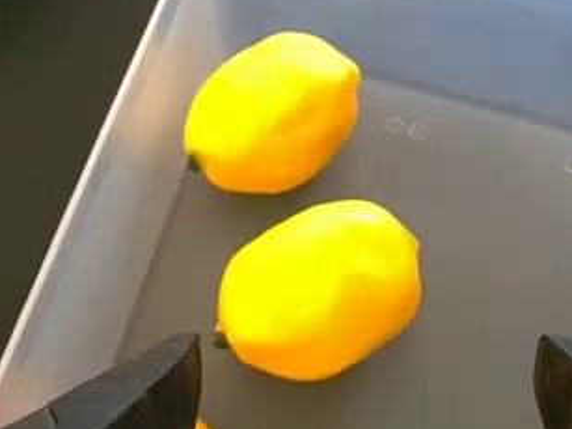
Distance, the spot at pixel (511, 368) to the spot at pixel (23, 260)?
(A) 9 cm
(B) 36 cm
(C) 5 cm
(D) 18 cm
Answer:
D
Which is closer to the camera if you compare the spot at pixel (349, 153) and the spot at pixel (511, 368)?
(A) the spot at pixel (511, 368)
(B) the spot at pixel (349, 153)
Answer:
A
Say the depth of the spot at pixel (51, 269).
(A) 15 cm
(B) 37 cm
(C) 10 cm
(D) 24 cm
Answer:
A
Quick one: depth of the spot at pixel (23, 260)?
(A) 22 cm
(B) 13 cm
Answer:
A
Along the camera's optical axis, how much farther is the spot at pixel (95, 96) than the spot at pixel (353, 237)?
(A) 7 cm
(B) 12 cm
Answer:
A
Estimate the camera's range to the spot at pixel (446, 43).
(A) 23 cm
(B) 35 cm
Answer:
A
